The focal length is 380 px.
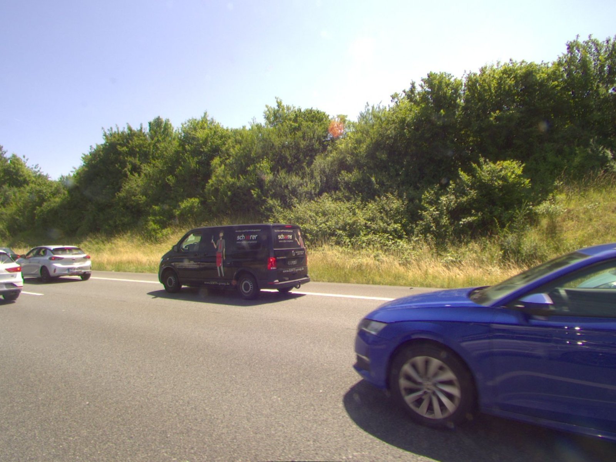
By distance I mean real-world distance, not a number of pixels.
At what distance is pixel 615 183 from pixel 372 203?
35.8 ft

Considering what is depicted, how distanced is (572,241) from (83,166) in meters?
38.1

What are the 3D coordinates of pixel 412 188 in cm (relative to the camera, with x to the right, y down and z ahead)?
(608, -236, 2210)

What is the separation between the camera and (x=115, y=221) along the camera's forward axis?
33.7m

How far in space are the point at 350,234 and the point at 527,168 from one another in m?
9.86

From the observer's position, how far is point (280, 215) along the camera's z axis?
80.0ft

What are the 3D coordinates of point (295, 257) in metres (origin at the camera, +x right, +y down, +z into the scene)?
(-0.32, 0.68, 10.12)

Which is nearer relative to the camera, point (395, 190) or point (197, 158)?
point (395, 190)

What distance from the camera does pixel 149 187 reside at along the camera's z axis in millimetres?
34400

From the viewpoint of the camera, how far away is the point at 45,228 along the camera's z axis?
3936cm

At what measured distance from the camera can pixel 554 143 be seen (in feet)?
69.2

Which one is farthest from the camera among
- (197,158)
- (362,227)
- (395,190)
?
(197,158)

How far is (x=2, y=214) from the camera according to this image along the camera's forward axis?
1869 inches

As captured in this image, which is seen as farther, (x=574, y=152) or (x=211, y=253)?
(x=574, y=152)

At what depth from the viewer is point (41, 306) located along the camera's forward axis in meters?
8.93

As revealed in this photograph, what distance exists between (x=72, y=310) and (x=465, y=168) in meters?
20.1

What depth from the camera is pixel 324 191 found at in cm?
2544

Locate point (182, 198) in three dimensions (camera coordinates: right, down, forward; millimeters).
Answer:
(-10338, -2552, 31044)

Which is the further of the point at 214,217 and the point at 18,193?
the point at 18,193

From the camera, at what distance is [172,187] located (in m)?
35.4

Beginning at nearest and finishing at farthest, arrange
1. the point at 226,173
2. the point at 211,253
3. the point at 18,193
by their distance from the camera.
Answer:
the point at 211,253 < the point at 226,173 < the point at 18,193

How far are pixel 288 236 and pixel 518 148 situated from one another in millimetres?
16733

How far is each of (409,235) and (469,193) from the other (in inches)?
130
